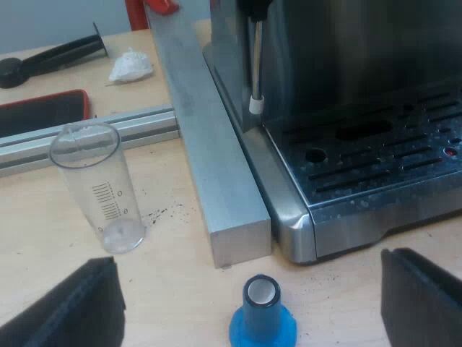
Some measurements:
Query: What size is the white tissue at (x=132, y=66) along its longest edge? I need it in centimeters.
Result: Roughly 5.4 cm.
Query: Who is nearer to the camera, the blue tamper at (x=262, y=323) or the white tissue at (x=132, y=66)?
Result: The blue tamper.
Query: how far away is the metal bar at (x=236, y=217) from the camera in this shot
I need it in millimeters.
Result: Roughly 351 mm.
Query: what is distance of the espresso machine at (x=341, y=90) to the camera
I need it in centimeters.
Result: Roughly 42.2 cm.
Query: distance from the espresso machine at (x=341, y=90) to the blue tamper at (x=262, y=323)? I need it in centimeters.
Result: Roughly 23.7 cm.
